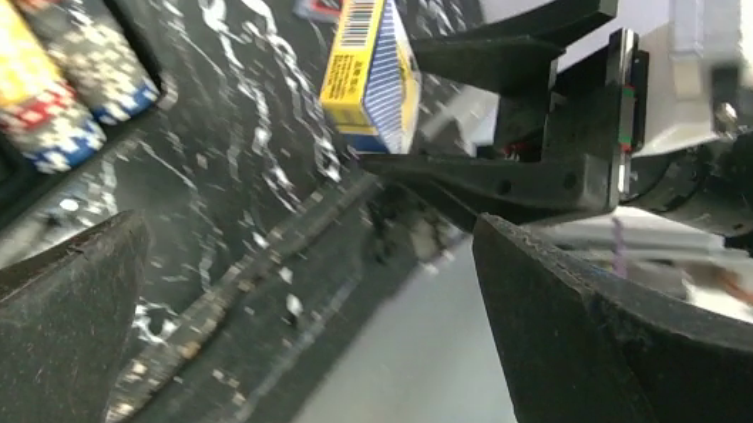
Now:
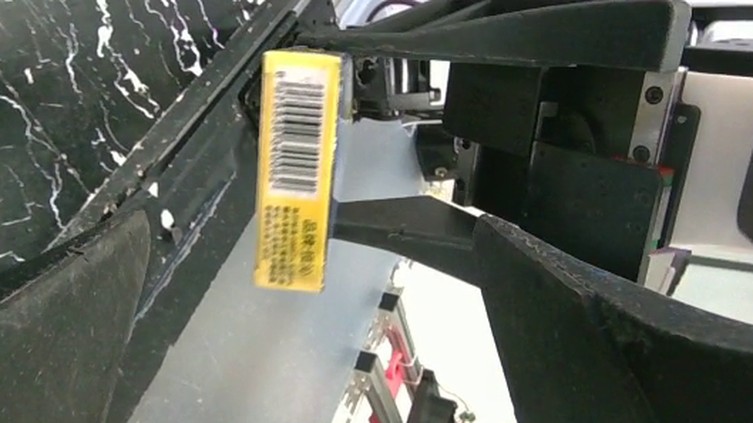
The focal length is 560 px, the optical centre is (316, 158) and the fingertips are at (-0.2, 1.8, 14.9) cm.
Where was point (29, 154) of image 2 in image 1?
[190, 223]
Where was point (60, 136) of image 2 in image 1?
[216, 212]
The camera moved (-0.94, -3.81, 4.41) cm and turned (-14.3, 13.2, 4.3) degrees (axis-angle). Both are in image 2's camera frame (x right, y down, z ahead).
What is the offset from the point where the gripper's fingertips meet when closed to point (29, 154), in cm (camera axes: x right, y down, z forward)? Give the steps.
Match in image 1: (190, 223)
Lens distortion: small
Without the rotation = (190, 223) rotated by (14.3, -13.2, -4.3) degrees = (44, 97)
Parallax in y = 97 - 154 = -57 px
Pixels from centre = 97 - 158 = -61 px
Depth = (focal length · move down - pixels from centre · move ahead) / parallax = (560 · (-3.81) - (-61) · 4.41) / (-57) = (-2133.6 - (-269.01)) / (-57) = -1864.59 / (-57) = 32.7 cm
Right of the camera ≈ -17.0 cm
Down from the camera ≈ -0.2 cm
From the fingertips = (right, down, depth) - fingertips = (-17.0, -0.2, 32.7) - (-0.2, 1.8, 14.9) = (-16.8, -2.0, 17.8) cm
Between the fingers? no
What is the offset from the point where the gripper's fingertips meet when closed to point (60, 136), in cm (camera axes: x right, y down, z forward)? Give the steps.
Match in image 1: (216, 212)
Lens distortion: small
Without the rotation = (216, 212) rotated by (14.3, -13.2, -4.3) degrees = (72, 83)
Parallax in y = 83 - 136 = -53 px
Pixels from centre = 83 - 158 = -75 px
Depth = (focal length · move down - pixels from centre · move ahead) / parallax = (560 · (-3.81) - (-75) · 4.41) / (-53) = (-2133.6 - (-330.75)) / (-53) = -1802.85 / (-53) = 34.0 cm
Right of the camera ≈ -15.7 cm
Down from the camera ≈ -1.4 cm
From the fingertips = (right, down, depth) - fingertips = (-15.7, -1.4, 34.0) - (-0.2, 1.8, 14.9) = (-15.5, -3.2, 19.1) cm
Between the fingers? no
